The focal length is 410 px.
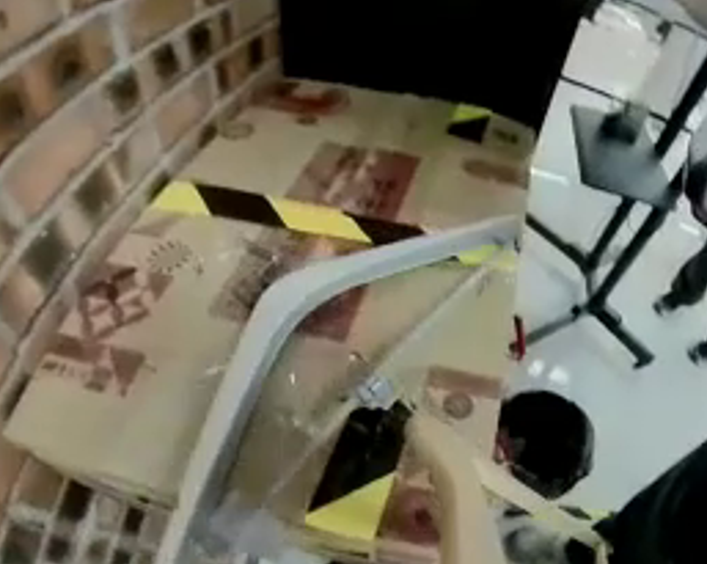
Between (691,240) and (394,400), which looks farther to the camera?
(691,240)

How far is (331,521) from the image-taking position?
0.815 ft

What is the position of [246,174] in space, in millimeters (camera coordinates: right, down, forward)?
(-124, -125, 516)

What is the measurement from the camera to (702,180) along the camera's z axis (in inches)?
6.93

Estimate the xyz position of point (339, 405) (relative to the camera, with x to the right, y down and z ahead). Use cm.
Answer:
(-1.3, 9.2, 31.2)

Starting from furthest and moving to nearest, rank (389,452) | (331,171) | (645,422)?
(645,422), (331,171), (389,452)

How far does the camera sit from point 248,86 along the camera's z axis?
629 mm

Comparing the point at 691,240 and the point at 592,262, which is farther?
the point at 691,240

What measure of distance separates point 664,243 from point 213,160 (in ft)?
6.360

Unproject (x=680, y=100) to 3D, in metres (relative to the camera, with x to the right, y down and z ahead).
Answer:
(0.799, -0.551, 0.908)

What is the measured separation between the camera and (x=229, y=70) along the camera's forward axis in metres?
0.573

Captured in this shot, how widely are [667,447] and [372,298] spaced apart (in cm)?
124.1

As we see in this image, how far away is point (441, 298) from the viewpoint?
38.5 cm

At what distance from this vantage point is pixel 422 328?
362 millimetres

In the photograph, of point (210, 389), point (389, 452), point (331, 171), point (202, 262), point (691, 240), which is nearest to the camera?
point (389, 452)

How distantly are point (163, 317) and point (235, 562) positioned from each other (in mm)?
704

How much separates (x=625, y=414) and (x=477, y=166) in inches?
41.39

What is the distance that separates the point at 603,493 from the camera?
921 mm

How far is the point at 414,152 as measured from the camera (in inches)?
21.61

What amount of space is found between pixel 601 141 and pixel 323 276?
3.233 ft

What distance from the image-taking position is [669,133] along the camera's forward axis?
3.122ft

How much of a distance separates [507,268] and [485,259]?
0.079 ft
